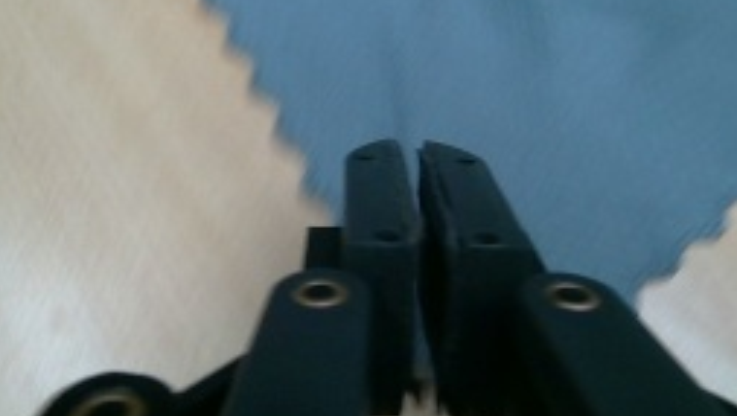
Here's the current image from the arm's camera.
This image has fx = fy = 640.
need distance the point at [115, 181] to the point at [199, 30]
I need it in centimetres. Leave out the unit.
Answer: 4.0
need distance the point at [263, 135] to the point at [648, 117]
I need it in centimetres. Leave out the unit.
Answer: 8.1
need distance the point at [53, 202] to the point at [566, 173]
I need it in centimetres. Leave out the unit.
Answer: 9.7
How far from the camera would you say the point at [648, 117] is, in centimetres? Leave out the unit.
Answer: 13.4
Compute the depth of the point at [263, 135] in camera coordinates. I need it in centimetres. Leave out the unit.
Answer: 12.9
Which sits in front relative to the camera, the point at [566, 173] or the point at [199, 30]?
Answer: point at [566, 173]
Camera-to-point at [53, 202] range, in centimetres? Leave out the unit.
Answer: 12.1
